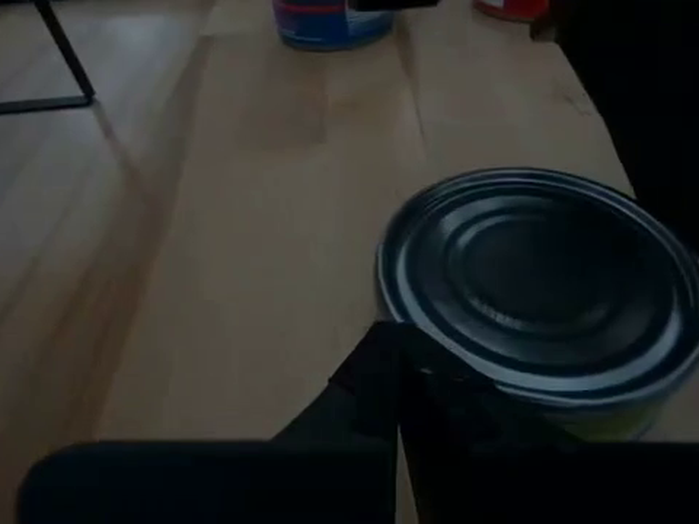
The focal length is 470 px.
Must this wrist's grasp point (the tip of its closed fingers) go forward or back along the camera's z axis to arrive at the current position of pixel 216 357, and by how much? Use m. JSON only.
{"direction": "forward", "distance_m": 0.040}

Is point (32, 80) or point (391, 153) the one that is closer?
point (391, 153)

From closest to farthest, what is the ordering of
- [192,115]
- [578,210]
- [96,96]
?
[578,210]
[192,115]
[96,96]

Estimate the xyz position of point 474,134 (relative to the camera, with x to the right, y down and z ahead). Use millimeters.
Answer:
(59, -60, 223)

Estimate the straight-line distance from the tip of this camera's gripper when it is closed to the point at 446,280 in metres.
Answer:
0.022

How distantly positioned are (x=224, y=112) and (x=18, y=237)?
116mm

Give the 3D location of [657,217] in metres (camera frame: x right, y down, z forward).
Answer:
(0.082, -0.012, 0.124)

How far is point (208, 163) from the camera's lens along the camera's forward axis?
0.224 metres

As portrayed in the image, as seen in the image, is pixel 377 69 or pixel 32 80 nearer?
pixel 377 69

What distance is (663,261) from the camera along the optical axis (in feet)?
0.373

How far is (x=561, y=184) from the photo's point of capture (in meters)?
0.132

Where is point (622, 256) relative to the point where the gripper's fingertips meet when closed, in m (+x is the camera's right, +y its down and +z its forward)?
(0.057, -0.021, 0.007)

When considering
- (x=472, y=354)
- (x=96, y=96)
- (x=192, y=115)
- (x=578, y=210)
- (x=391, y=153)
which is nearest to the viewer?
(x=472, y=354)

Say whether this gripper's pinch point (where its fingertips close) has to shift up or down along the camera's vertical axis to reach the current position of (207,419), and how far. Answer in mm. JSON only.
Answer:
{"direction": "down", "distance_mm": 25}

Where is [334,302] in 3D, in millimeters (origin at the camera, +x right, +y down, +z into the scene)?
(-5, 14, 160)

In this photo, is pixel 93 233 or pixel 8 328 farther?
pixel 93 233

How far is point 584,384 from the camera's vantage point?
0.316 feet

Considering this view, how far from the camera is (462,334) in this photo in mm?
107

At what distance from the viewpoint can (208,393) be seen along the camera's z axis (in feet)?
0.460

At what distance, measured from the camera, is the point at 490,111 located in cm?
23.6

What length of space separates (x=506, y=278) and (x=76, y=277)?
0.508 feet

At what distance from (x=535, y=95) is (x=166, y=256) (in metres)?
0.196

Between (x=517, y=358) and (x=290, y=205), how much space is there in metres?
0.121

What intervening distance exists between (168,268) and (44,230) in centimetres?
6.6

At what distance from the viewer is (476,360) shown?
0.332ft

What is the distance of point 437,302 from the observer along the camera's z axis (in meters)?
0.113

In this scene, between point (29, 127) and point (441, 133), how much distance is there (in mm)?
226
